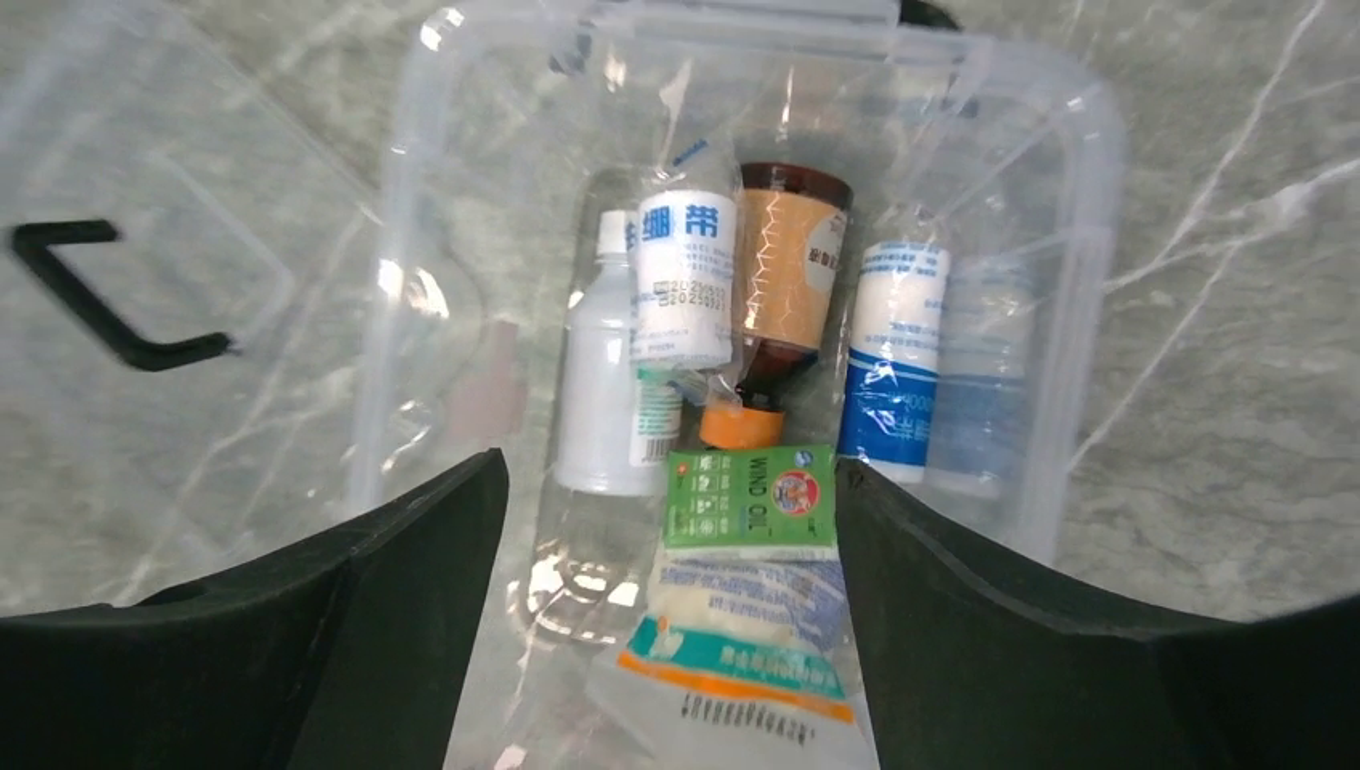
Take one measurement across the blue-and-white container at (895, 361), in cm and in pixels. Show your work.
Actual size ≈ 2.9 cm
Edge pixels: (848, 354), (936, 364)
Apparent size = √((936 − 848)² + (364 − 354)²) = 89 px
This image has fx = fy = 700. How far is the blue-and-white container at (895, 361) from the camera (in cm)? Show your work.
Depth = focal length × actual size / apparent size = 700 × 2.9 / 89 = 22.8 cm
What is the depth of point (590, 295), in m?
0.245
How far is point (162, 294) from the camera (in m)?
0.309
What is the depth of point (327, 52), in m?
0.296
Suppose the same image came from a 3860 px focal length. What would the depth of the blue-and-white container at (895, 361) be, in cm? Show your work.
Depth = focal length × actual size / apparent size = 3860 × 2.9 / 89 = 125.8 cm
